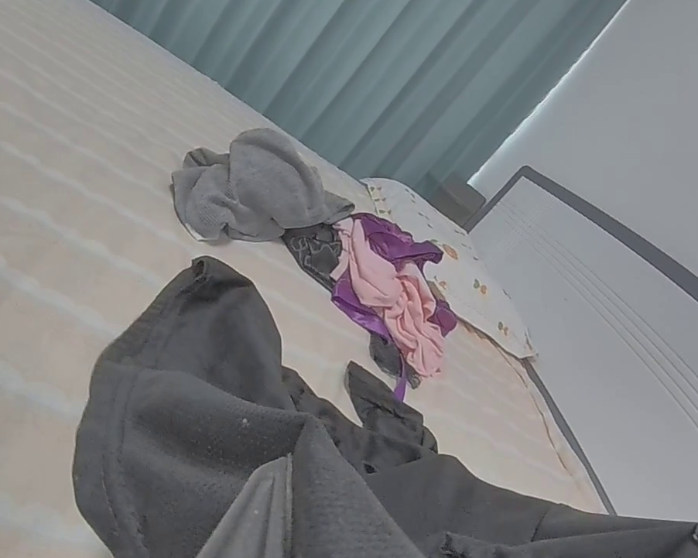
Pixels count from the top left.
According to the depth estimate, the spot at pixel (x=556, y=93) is 61 in from the camera.
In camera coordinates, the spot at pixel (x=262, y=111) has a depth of 62 in.
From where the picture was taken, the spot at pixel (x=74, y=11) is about 31 in away.
